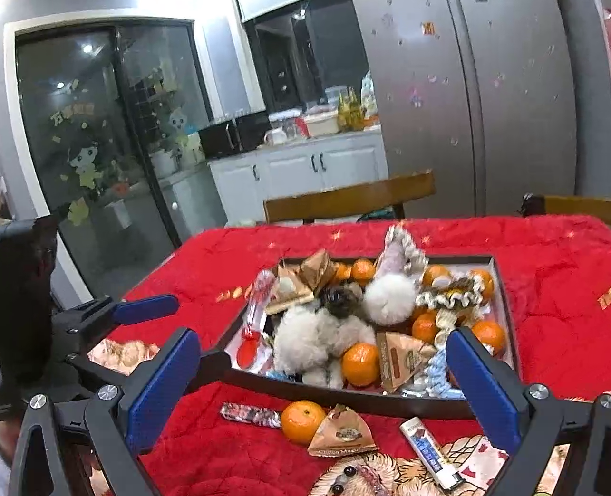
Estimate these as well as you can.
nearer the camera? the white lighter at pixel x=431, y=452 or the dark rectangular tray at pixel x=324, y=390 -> The closer one is the white lighter.
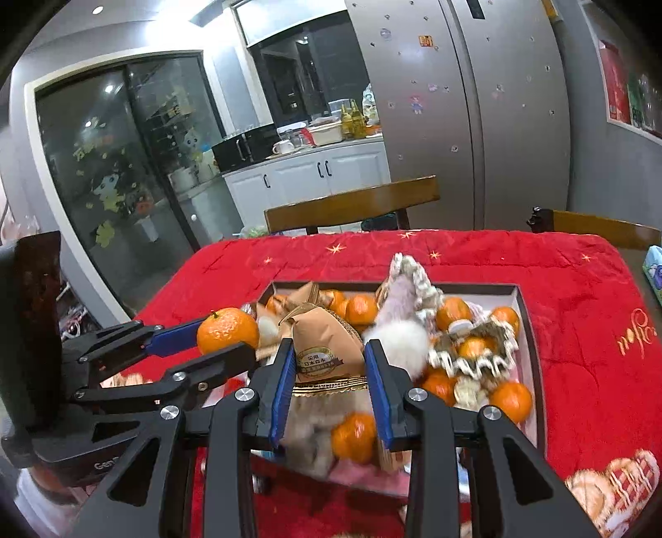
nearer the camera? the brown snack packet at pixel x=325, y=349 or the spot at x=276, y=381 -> The closer one is the spot at x=276, y=381.
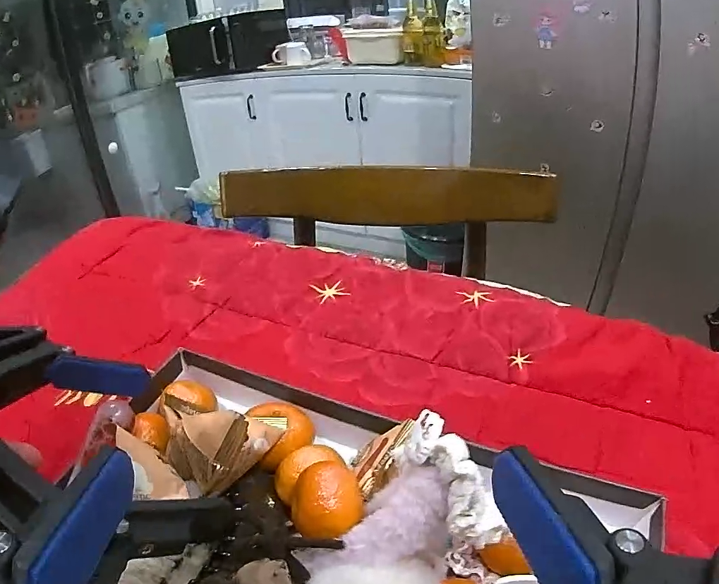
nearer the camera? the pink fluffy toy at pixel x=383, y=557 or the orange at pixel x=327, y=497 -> The closer one is the pink fluffy toy.
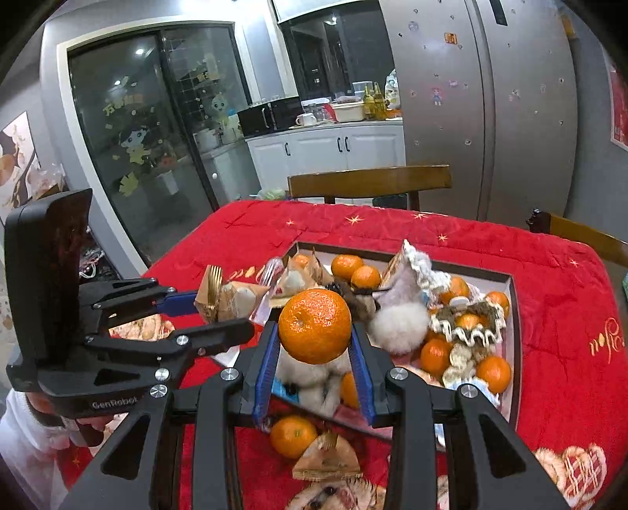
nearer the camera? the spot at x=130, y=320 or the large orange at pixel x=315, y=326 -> The closer one is the large orange at pixel x=315, y=326.
